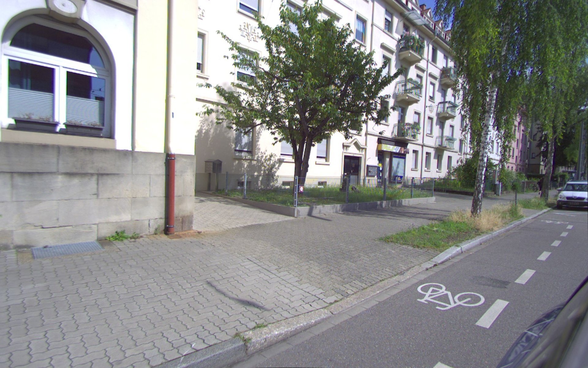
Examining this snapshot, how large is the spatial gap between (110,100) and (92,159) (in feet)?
4.00

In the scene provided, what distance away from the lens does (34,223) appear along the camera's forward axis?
4.65m

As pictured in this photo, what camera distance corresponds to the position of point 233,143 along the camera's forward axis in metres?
14.0

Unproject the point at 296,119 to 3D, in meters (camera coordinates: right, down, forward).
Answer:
(0.24, -2.04, 10.60)

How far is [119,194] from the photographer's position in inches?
213

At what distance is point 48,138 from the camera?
479 cm

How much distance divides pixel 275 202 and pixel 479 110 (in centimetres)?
676

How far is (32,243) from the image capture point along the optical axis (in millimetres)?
4626

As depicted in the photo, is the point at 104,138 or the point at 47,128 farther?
the point at 104,138

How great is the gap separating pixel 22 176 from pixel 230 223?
3964 mm

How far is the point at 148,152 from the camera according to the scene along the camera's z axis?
5713 mm

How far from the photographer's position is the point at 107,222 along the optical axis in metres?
5.30

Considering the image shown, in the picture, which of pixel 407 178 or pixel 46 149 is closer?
pixel 46 149

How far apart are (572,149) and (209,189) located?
5880 centimetres

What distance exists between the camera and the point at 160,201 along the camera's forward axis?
19.4 ft

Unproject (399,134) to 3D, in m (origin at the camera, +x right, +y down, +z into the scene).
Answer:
(8.62, -3.49, 23.90)

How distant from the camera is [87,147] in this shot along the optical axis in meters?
5.06

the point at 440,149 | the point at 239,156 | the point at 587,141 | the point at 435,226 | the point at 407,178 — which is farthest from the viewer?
the point at 587,141

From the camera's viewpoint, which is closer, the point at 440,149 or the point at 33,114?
the point at 33,114

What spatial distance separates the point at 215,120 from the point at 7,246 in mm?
9585

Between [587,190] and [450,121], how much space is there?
1700 centimetres

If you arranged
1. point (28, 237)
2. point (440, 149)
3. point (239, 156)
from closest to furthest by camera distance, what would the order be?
1. point (28, 237)
2. point (239, 156)
3. point (440, 149)

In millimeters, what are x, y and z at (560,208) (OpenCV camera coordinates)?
(14461, 1447, 16236)
